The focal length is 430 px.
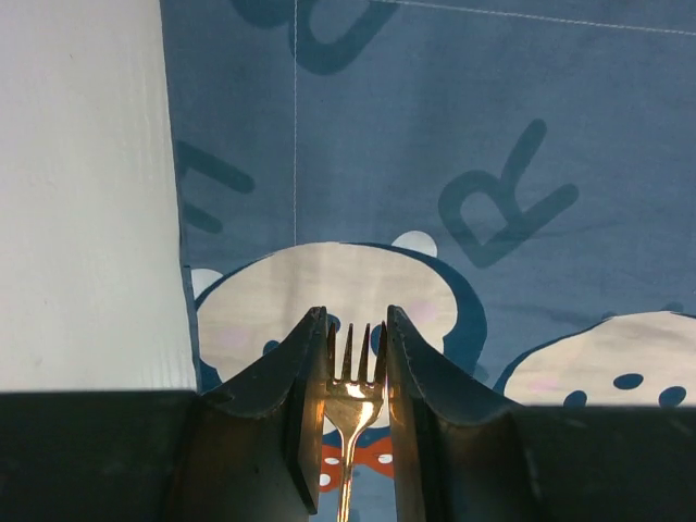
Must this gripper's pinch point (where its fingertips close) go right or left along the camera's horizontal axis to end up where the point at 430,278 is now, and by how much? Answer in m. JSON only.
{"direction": "right", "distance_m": 0.036}

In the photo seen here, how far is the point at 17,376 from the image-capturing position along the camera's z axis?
232 millimetres

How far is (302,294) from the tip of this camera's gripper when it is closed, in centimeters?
6.5

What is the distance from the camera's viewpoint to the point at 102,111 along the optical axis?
16.7 cm

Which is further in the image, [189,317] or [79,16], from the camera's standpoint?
[189,317]

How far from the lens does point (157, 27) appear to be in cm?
15.4

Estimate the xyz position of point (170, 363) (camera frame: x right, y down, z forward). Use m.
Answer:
(-0.100, 0.056, 0.231)

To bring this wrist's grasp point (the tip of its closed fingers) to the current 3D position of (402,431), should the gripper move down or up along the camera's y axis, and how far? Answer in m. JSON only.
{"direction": "down", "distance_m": 0.018}

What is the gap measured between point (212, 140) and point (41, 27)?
6.9 centimetres

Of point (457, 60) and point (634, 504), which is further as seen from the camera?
point (457, 60)

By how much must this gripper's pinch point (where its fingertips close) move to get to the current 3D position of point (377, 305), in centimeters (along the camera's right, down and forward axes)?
(1.1, 0.3, 6.4)

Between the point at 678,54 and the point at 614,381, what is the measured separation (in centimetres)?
17.3

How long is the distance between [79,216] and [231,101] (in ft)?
0.291

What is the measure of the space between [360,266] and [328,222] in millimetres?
27

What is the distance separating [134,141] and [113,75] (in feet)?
0.083

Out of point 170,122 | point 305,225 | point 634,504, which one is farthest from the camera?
point 305,225

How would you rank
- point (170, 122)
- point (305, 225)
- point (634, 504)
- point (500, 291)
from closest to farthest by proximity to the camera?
point (634, 504) → point (170, 122) → point (305, 225) → point (500, 291)

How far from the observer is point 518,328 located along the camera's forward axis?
8.82 inches

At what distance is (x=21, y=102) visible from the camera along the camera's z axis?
165 mm

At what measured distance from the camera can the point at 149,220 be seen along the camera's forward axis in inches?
7.48

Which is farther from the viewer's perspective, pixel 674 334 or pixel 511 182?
pixel 674 334

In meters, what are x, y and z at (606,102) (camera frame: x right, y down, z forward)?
(0.103, -0.065, 0.171)

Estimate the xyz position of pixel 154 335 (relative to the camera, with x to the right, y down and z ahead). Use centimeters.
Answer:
(-10.4, 3.9, 22.1)

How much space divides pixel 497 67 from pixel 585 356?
0.164 metres

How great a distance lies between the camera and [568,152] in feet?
0.592

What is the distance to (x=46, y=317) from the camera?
0.213 meters

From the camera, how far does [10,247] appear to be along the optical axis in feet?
0.637
